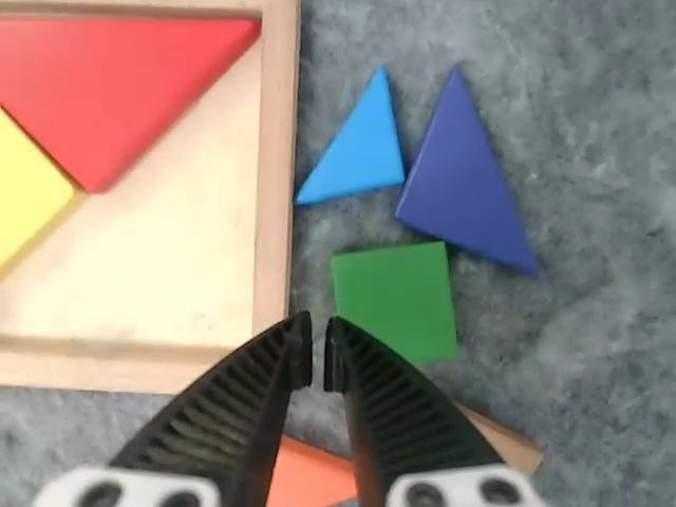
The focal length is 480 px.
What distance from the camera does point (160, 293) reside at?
14.8 cm

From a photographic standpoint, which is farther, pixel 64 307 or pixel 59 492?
pixel 64 307

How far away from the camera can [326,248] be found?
5.90 inches

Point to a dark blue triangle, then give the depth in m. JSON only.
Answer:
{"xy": [462, 182], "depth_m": 0.140}

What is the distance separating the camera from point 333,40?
0.474 ft

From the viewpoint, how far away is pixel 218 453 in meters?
0.081

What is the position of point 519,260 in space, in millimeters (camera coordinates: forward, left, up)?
(141, -55, -4)

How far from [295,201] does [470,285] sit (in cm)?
6.0

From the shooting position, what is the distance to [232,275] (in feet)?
0.482

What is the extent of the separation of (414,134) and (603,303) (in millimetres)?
78

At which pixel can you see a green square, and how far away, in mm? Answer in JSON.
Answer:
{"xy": [396, 296], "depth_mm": 142}

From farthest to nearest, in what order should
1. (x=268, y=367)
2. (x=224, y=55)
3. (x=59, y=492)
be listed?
(x=224, y=55)
(x=268, y=367)
(x=59, y=492)

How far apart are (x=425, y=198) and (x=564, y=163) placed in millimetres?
45

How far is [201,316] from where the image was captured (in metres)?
0.148

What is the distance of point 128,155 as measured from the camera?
0.140m

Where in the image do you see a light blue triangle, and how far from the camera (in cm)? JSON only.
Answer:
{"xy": [359, 148], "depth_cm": 14.0}

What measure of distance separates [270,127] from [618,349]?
4.95 inches

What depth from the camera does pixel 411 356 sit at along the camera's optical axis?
14.4 cm

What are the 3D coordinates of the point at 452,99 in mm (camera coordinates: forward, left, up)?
(138, -35, 42)

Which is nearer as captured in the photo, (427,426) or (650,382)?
(427,426)
